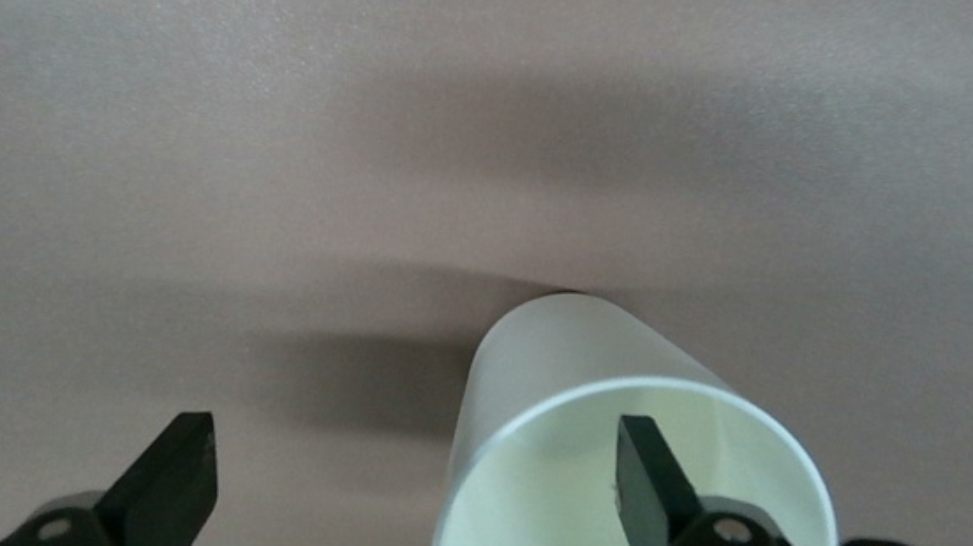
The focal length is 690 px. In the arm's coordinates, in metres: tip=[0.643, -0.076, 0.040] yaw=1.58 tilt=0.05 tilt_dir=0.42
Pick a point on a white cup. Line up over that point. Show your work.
White cup: at (529, 534)
Spot straight below the gripper: (422, 374)
Gap right in the image ~ 0.029 m
Gap up in the image ~ -0.026 m
Image right, in the arm's axes = (cos(yaw), sin(yaw)) = (cos(1.58), sin(1.58)) = (-0.009, 1.000)
Image up, in the arm's axes = (-sin(yaw), cos(yaw)) = (-1.000, -0.009)
Move = gap right * image right + gap up * image up = 0.029 * (-0.009, 1.000) + (-0.026) * (-1.000, -0.009) = (0.026, 0.029) m
New position = tip + move = (0.643, -0.076) + (0.026, 0.029) = (0.669, -0.047) m
Length of the move = sqrt(0.026**2 + 0.029**2) = 0.039 m
Lined up already (within 0.02 m)? 0.039 >= 0.02, so no
